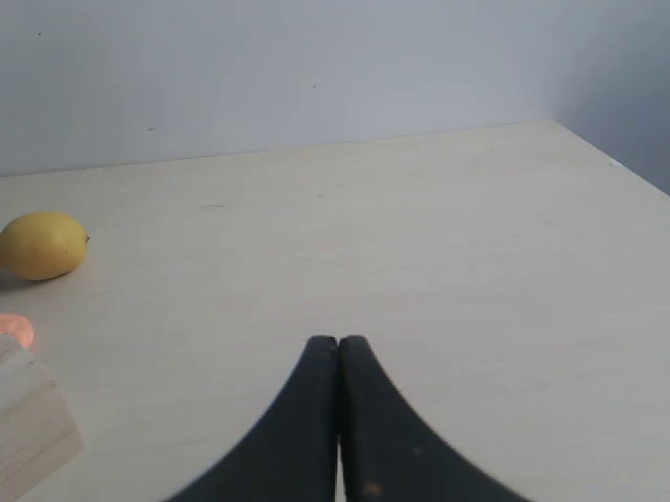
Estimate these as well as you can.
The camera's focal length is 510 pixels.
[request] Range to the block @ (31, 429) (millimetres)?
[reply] 278
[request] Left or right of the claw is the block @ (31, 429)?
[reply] left
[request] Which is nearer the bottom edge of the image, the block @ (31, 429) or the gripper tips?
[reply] the block @ (31, 429)
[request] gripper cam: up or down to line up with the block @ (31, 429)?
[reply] down
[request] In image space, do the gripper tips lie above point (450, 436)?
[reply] yes
